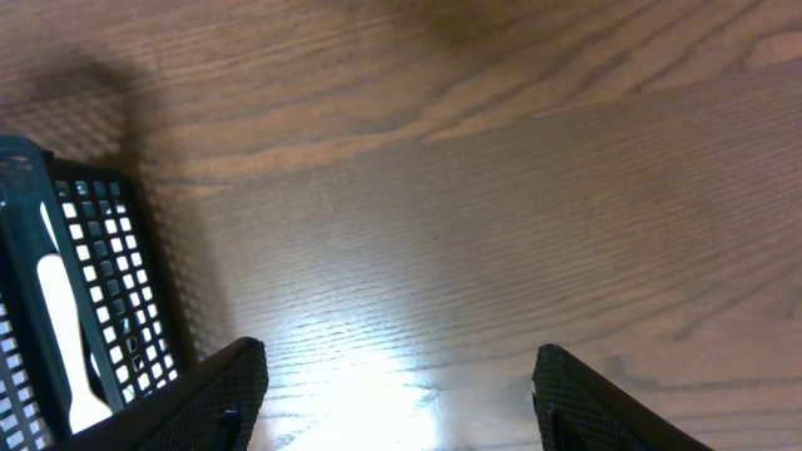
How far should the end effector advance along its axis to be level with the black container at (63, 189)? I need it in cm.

13.5 cm or so.

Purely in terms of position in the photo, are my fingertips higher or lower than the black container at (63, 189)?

The fingertips are lower in the photo.

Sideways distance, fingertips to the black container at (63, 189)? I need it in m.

Close to 0.184 m to the left.

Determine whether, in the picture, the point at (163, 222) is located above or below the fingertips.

The point at (163, 222) appears above the fingertips in the picture.

